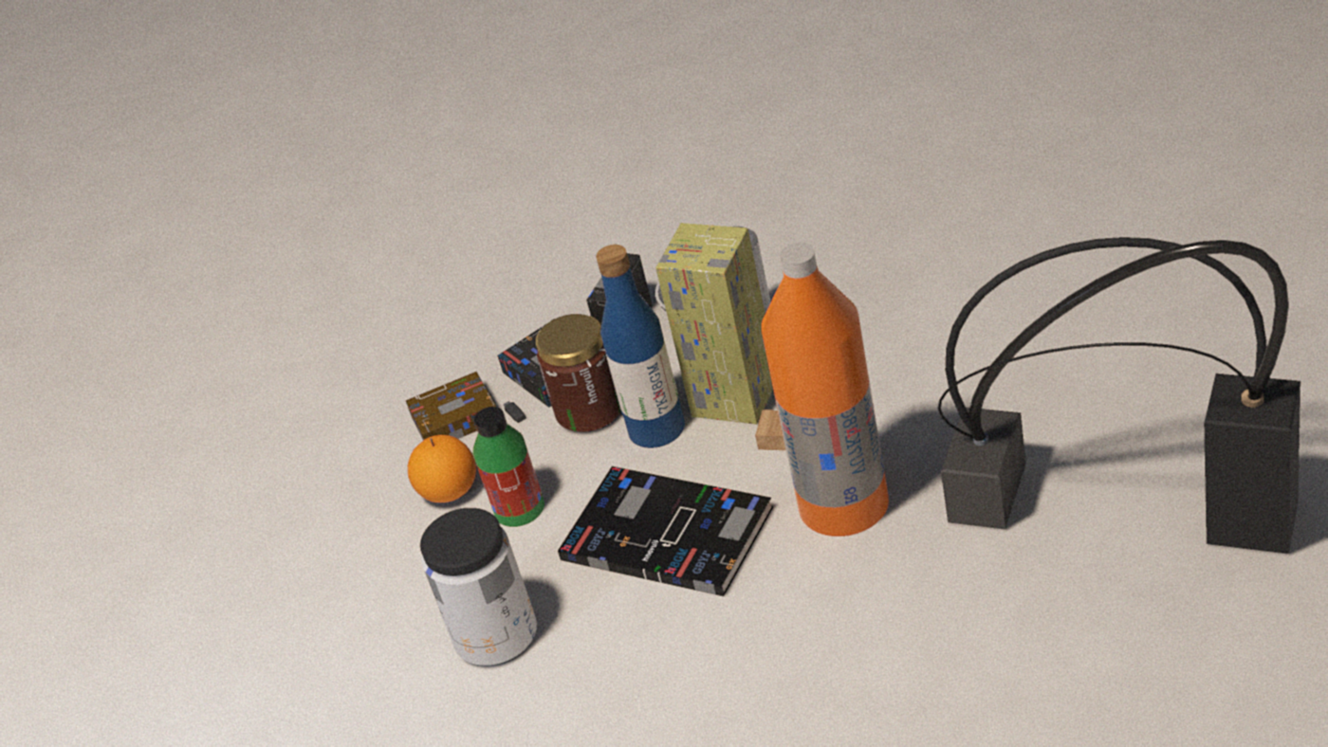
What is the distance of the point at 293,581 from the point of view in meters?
2.02

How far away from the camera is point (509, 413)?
214.0 cm

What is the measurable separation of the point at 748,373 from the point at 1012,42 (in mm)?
718

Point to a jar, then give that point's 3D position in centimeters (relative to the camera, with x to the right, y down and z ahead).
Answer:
(577, 373), at (-8.8, 0.0, 204.4)

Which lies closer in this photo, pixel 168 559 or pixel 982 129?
pixel 168 559

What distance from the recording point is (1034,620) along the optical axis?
5.909 feet

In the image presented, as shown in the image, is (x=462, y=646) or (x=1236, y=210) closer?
(x=462, y=646)

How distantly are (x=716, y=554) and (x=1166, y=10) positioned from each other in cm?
101.9

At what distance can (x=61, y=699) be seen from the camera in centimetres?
195.6

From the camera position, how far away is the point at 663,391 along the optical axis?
2026 millimetres

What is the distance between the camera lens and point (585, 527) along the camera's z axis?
1.98 m

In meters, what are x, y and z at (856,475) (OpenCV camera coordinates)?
(0.179, 0.095, 1.875)

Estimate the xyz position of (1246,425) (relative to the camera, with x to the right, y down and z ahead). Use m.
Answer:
(0.496, 0.044, 1.717)

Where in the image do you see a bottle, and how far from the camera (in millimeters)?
(506, 469), 1966 millimeters

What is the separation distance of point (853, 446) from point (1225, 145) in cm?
69.5

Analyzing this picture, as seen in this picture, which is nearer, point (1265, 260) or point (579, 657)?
point (1265, 260)

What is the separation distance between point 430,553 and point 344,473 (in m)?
0.34

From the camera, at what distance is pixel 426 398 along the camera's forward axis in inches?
84.80

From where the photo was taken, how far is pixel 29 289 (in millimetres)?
2499
